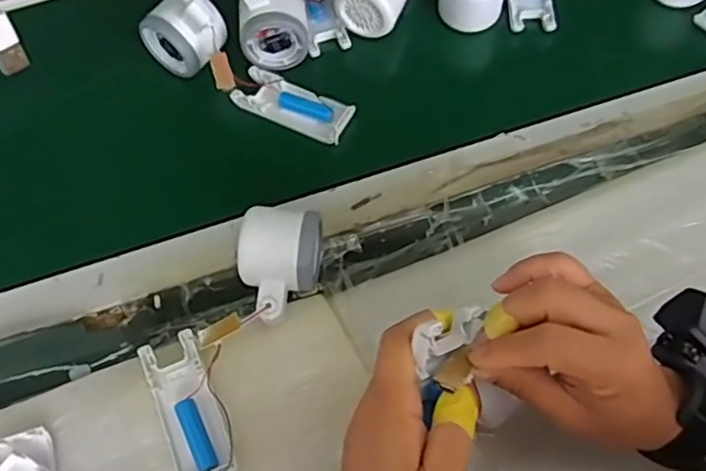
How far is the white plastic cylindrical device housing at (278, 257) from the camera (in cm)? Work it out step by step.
Opposite edges: (273, 207), (273, 322)
Physical span: about 8.4 cm
Apparent span = 322 - 207 = 115 px
Focal length: about 620 px
Depth = focal length * physical span / apparent span = 620 * 8.4 / 115 = 45.3 cm
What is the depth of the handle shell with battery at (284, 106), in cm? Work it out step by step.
Opposite edges: (234, 89), (342, 133)
Physical span: about 10.3 cm
Apparent span = sqrt((342 - 234)^2 + (133 - 89)^2) = 117 px
Depth = focal length * physical span / apparent span = 620 * 10.3 / 117 = 54.6 cm
